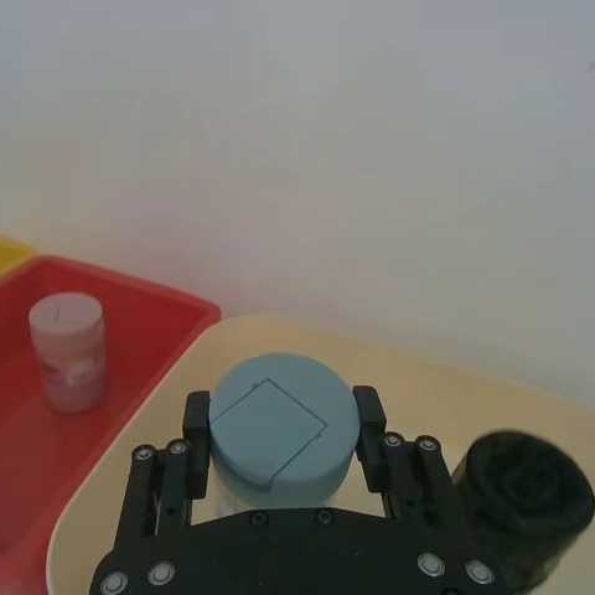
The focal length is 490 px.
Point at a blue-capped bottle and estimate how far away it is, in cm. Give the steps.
Pixel: (277, 434)
Endpoints: (211, 432), (359, 427)
Size in the image = √((359 − 211)² + (432 − 427)²) = 148 px
Physical size ≈ 4.6 cm
Distance = focal length × physical size ÷ size in the image = 490 × 4.6 ÷ 148 = 15.2 cm
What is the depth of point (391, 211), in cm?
37.4
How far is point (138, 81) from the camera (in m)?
0.408
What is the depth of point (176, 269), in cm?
47.8
